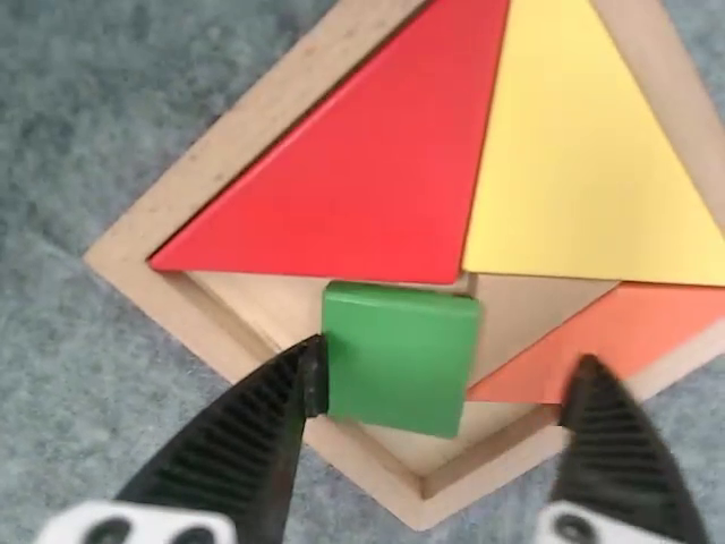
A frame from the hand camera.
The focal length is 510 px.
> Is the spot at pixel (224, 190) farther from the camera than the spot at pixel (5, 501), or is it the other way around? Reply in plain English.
It would be the spot at pixel (5, 501).
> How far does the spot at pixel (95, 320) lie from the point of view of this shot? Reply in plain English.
Its depth is about 130 mm.
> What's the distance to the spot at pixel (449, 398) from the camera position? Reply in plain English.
Depth: 131 mm.
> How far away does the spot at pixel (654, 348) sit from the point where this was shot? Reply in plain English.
134 mm or so.
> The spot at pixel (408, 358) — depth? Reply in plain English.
It's about 126 mm away.
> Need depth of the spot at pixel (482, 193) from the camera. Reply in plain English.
It's about 111 mm away.
